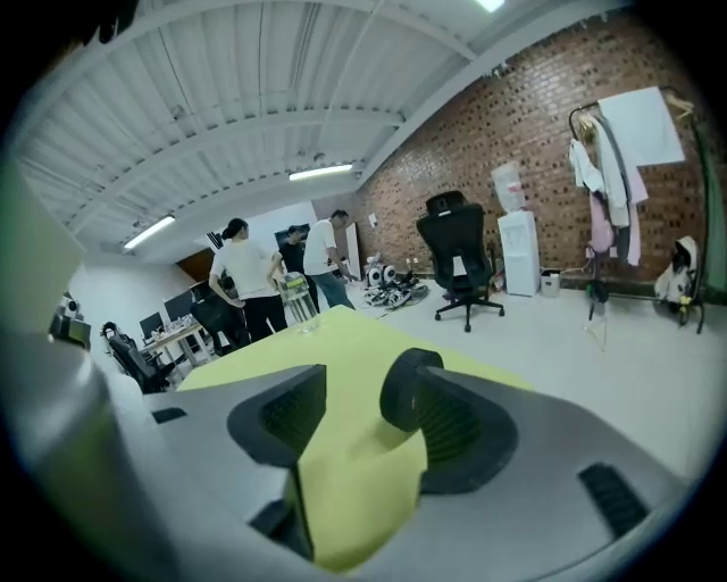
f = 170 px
Q: What's the camera's distance to the black office chair at 459,260? (in meters) Round it. Leave out the unit.
A: 1.3
Q: Measure the straight-line distance from the spot at pixel 339,134 to the spot at pixel 219,202. (in meters) Round it. Leave out the unit.
A: 2.7
Q: Does the spot at pixel 268,272 or the spot at pixel 357,247 sit farther from the camera?
A: spot at pixel 357,247
Q: Which is at less depth: the spot at pixel 351,214 or the spot at pixel 222,175?
A: spot at pixel 222,175
